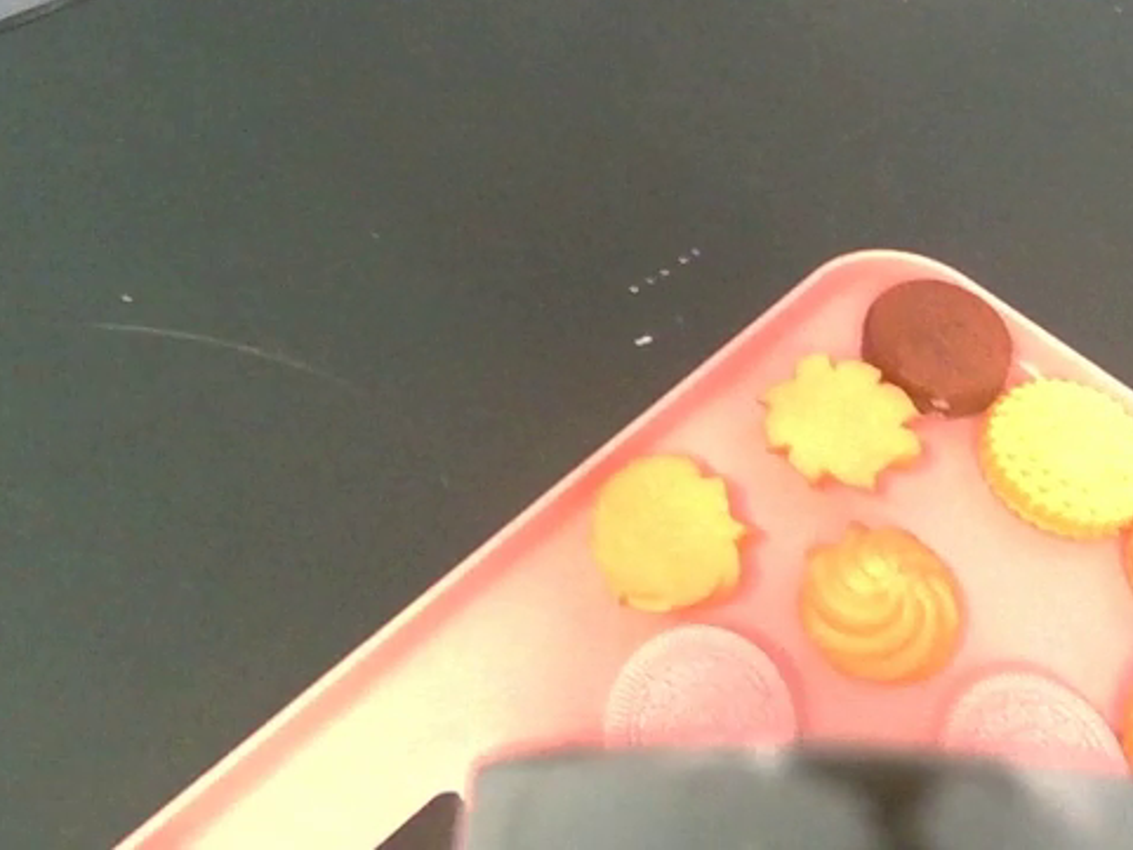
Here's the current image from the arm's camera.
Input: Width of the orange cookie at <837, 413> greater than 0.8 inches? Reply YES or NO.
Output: YES
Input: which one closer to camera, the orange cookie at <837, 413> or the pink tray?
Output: The pink tray
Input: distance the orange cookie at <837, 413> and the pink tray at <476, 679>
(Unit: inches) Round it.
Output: 5 inches
